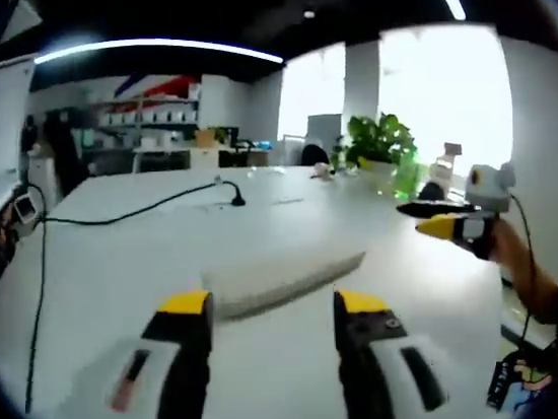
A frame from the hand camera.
- Can you see whether the spot at pixel (x=378, y=114) or the spot at pixel (x=400, y=150) is farther from the camera?
A) the spot at pixel (x=400, y=150)
B) the spot at pixel (x=378, y=114)
- B)
- distance from camera to the potted plant seen at (x=380, y=142)?
A) 827 mm
B) 513 mm
- A)
- What's the range from the camera to the spot at pixel (x=405, y=163)?
A) 741 mm
B) 308 mm
C) 478 mm
- A)
- Give me the range from the camera to the spot at pixel (x=251, y=341).
A) 76 mm
B) 51 mm
C) 165 mm
D) 112 mm
- C)
- Which one is deeper in the image, the spot at pixel (x=107, y=98) or the spot at pixel (x=300, y=191)?
A) the spot at pixel (x=300, y=191)
B) the spot at pixel (x=107, y=98)
- B)
- Between the spot at pixel (x=107, y=98) and the potted plant seen at (x=380, y=142), how far is it?
A) 10159 mm
B) 5069 mm
- B)
